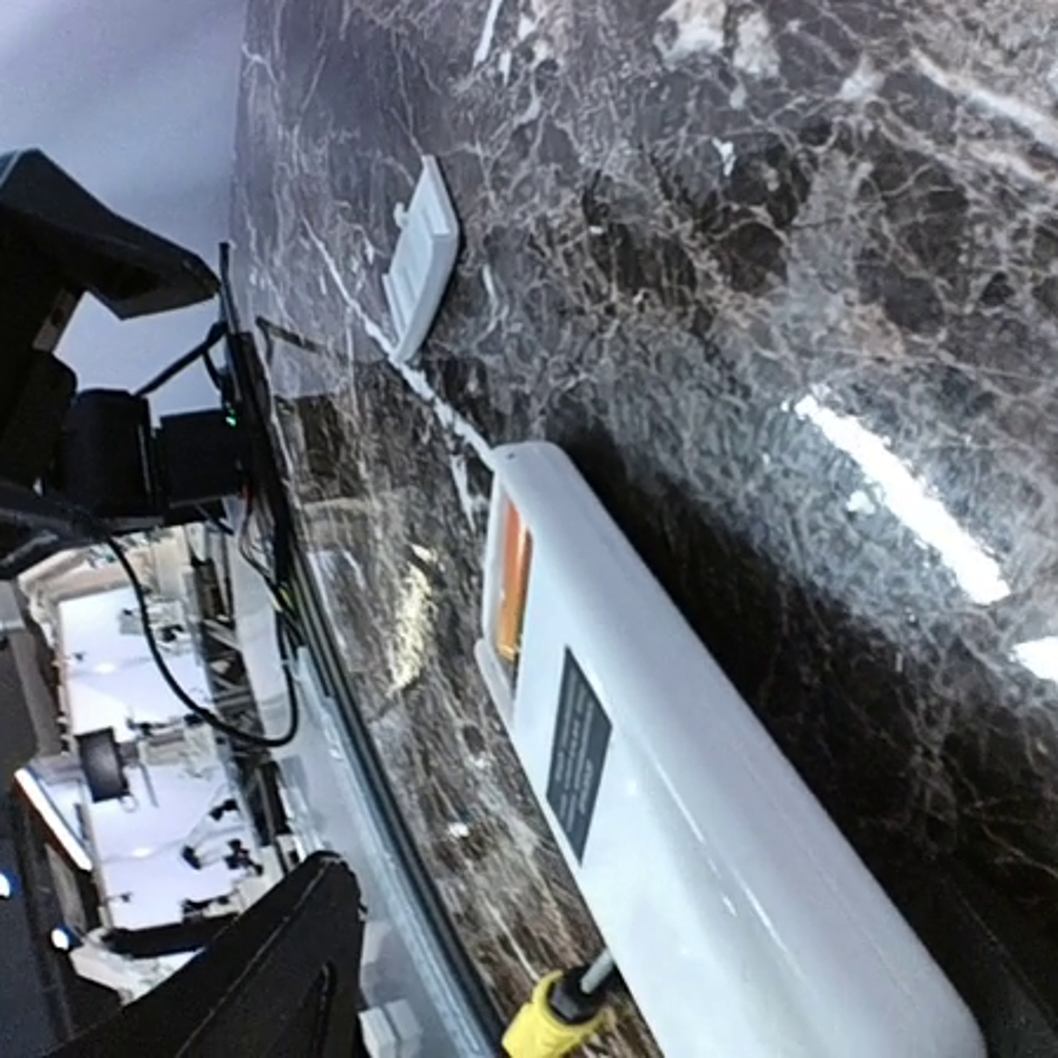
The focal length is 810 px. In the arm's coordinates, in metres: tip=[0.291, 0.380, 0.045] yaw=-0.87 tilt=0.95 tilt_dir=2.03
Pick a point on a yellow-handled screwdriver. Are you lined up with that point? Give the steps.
Yellow-handled screwdriver: at (569, 1009)
Going straight down, the gripper lands at: (664, 890)
Offset right in the picture ≈ -0.058 m
Offset up in the picture ≈ -0.094 m
Picture right, in the arm's axes = (cos(yaw), sin(yaw)) = (cos(-0.87), sin(-0.87)) = (0.645, -0.764)
Picture up, in the arm's axes = (-sin(yaw), cos(yaw)) = (0.764, 0.645)
Move = offset right · picture right + offset up · picture up = -0.058 · (0.645, -0.764) + (-0.094) · (0.764, 0.645) = (-0.109, -0.016) m
Target = tip + move = (0.291, 0.380) + (-0.109, -0.016) = (0.182, 0.364) m
Length of the move = √((-0.109)² + (-0.016)²) = 0.110 m
Lined up (within 0.02 m)? 0.110 ≥ 0.02, so no
